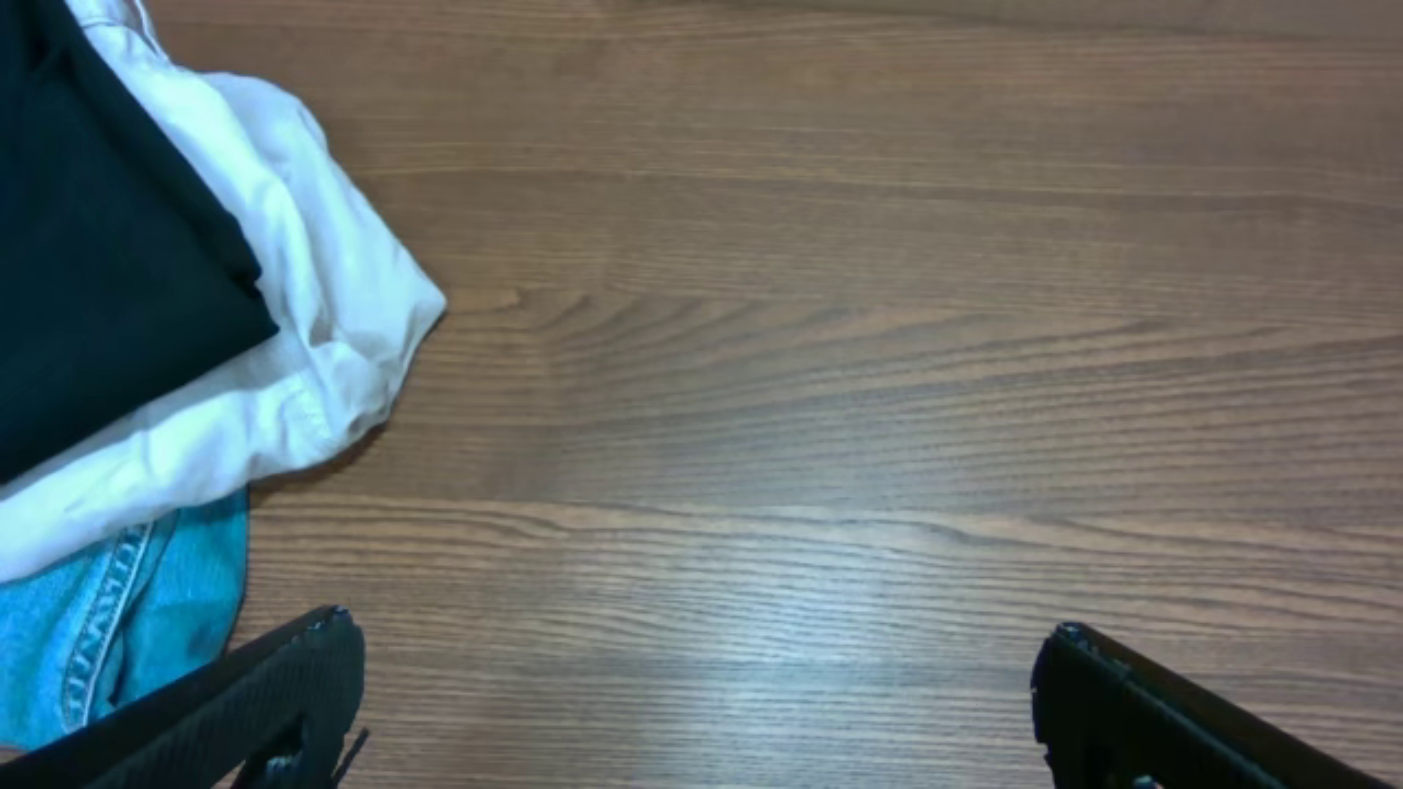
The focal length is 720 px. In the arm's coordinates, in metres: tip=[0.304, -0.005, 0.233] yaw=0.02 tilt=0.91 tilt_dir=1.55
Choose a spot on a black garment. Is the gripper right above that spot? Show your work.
Black garment: at (134, 307)
Spot straight below the gripper: (668, 713)
Gap right in the image ≈ -0.204 m
Gap up in the image ≈ 0.130 m
Image right, in the arm's axes = (cos(yaw), sin(yaw)) = (cos(0.02), sin(0.02)) = (1.000, 0.020)
Image up, in the arm's axes = (-sin(yaw), cos(yaw)) = (-0.020, 1.000)
Move = gap right · image right + gap up · image up = -0.204 · (1.000, 0.020) + 0.130 · (-0.020, 1.000) = (-0.207, 0.126) m
New position = tip + move = (0.304, -0.005) + (-0.207, 0.126) = (0.097, 0.121) m
Length of the move = √((-0.207)² + 0.126²) = 0.242 m
Lined up (within 0.02 m)? 0.242 ≥ 0.02, so no
